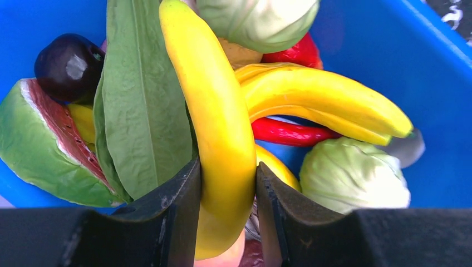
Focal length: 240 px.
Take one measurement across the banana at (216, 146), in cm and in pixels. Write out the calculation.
True size ≈ 13.6 cm
Edges: (197, 15), (231, 245)
Size in the image = √((231 − 197)² + (245 − 15)²) = 232 px
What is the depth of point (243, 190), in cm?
13.1
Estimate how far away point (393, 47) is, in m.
0.198
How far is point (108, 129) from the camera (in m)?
0.184
